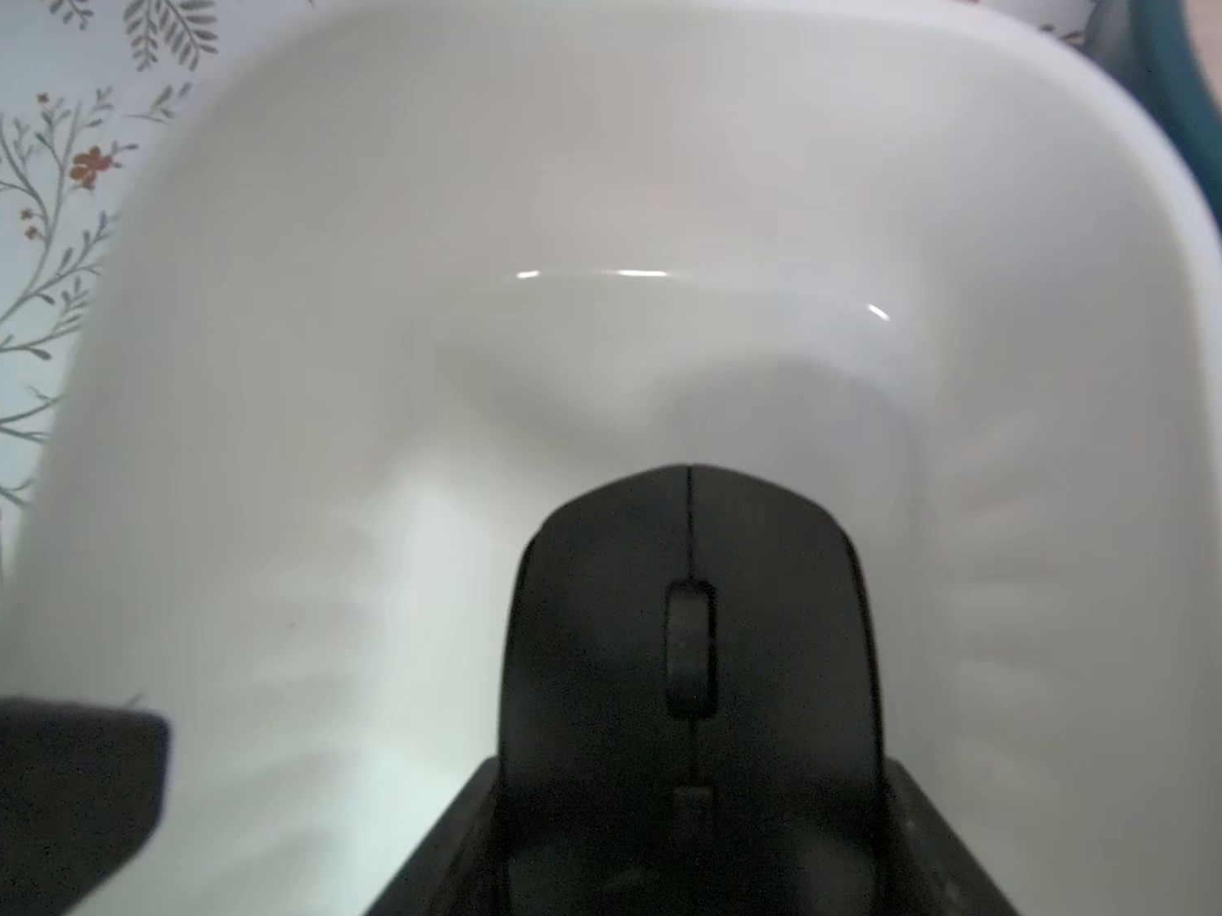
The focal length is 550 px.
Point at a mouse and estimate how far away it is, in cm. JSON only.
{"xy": [691, 752], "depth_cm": 8.5}
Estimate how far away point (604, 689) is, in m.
0.086
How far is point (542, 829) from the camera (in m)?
0.082
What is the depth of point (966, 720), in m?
0.130
